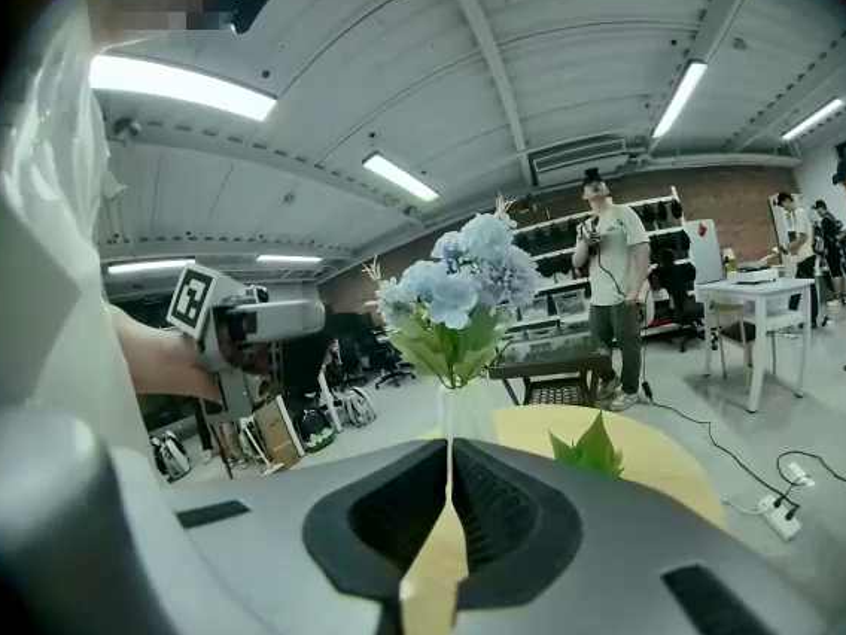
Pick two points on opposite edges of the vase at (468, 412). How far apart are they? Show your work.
Actual span: about 6.3 cm
Endpoints: (438, 417), (492, 409)
Span in the image = sqrt((492 - 438)^2 + (417 - 409)^2) = 55 px
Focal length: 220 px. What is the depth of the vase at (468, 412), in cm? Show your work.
Depth = focal length * actual span / span in the image = 220 * 6.3 / 55 = 25.2 cm
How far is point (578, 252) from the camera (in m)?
1.451
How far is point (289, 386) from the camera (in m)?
0.210
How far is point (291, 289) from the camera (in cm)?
461.7
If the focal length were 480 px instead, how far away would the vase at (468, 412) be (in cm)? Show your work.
Depth = focal length * actual span / span in the image = 480 * 6.3 / 55 = 55.0 cm
